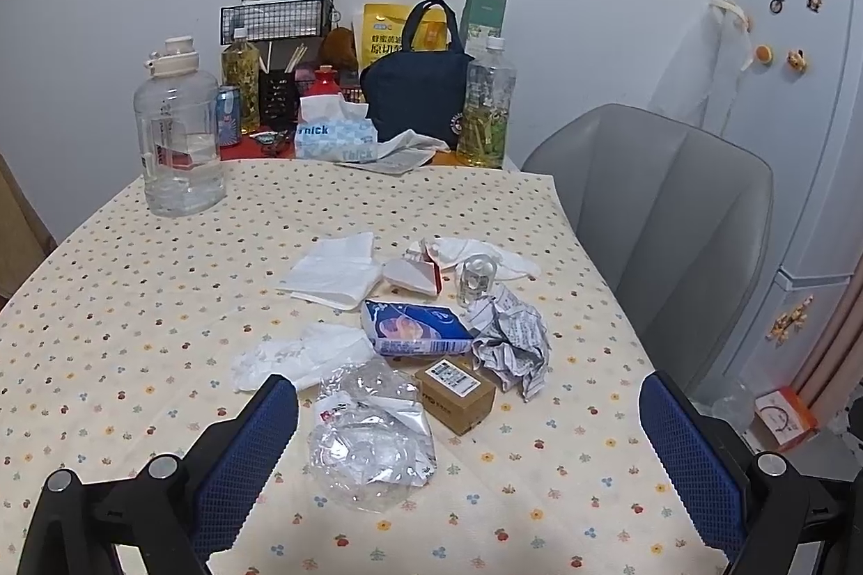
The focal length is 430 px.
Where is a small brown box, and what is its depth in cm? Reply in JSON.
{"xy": [457, 394], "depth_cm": 26.2}
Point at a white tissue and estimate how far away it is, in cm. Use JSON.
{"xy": [450, 253], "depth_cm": 44.3}
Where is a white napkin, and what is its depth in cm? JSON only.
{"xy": [326, 347], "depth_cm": 27.4}
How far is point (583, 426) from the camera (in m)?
0.283
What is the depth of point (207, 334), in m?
0.304
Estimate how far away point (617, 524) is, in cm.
21.3
